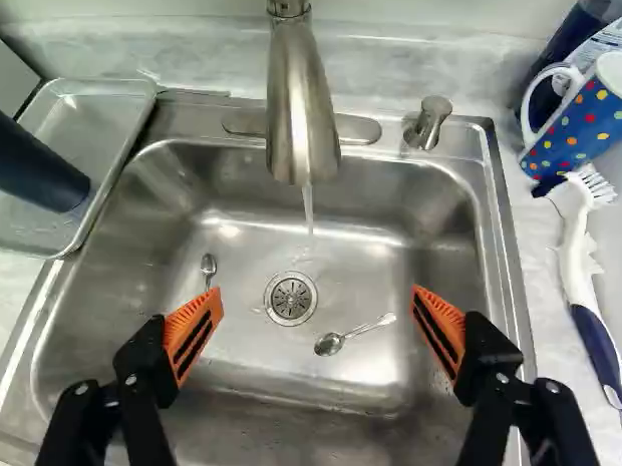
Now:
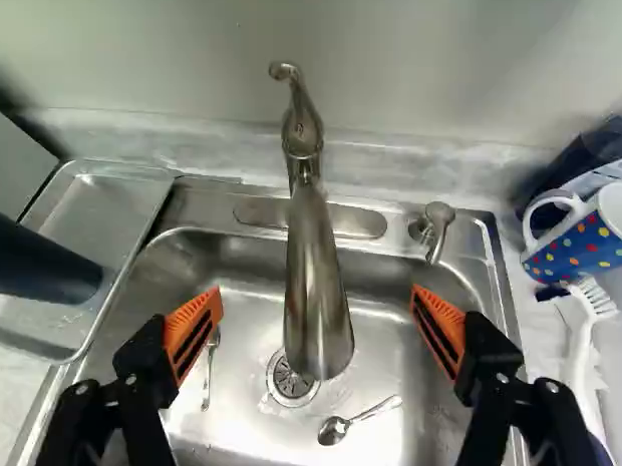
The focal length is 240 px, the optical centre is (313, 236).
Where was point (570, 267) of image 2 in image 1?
[568, 150]
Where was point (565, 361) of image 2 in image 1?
[560, 249]
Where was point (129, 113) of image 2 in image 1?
[108, 17]
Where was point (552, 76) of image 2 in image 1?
out of view
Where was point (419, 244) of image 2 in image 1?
[416, 148]
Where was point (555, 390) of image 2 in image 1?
on the gripper
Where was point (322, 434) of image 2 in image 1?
[319, 347]
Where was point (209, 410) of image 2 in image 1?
hidden
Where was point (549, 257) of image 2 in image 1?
[546, 144]
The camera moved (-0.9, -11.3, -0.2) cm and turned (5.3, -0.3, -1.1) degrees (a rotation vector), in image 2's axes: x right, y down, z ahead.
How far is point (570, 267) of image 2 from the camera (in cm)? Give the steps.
Match in image 1: (568, 150)
Lens distortion: too large to triangulate
Estimated depth ≈ 29.5 cm
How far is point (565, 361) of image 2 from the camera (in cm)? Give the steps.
Match in image 1: (560, 249)
Lens distortion: too large to triangulate
Estimated depth ≈ 30.4 cm
